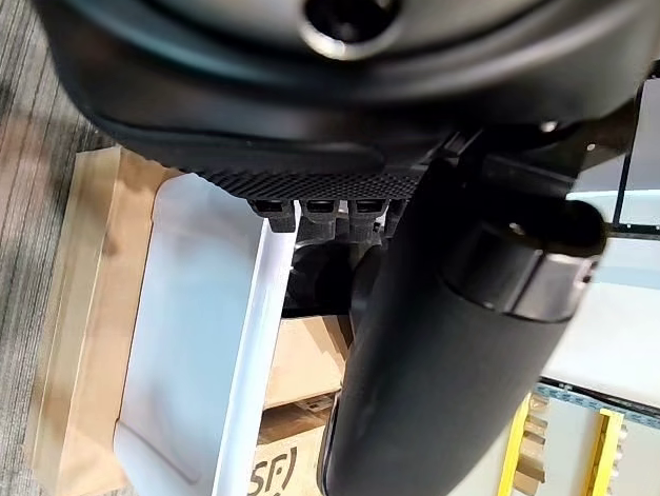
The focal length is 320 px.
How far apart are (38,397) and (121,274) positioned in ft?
0.905

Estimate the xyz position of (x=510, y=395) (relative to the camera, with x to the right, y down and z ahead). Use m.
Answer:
(0.040, 0.033, 0.069)

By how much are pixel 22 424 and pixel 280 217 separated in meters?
0.638

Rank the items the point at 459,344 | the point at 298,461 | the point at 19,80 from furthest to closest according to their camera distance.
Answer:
the point at 19,80, the point at 298,461, the point at 459,344

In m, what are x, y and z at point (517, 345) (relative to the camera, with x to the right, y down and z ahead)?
(0.038, 0.020, 0.062)

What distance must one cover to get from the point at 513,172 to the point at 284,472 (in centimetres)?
42.6

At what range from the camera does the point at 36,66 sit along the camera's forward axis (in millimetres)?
464

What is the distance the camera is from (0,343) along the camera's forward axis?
465 millimetres

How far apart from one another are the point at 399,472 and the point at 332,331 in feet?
1.143

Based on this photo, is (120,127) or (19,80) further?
(19,80)

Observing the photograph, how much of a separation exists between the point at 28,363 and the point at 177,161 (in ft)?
2.071

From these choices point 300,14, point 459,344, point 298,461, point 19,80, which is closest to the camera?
point 300,14

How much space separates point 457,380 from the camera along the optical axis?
68 millimetres

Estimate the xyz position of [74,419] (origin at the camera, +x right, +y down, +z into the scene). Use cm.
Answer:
(-33.4, 22.5, 42.1)

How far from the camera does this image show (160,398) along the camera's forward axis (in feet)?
1.299

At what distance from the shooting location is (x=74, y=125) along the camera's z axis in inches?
19.96

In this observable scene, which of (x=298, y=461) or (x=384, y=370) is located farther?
(x=298, y=461)

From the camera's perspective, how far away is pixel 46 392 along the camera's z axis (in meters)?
0.454

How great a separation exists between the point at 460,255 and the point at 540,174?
0.82 inches

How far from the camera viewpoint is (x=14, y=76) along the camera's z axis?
44.8 cm

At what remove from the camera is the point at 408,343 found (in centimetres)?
7.1

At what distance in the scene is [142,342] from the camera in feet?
1.439

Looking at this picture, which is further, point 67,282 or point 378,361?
point 67,282
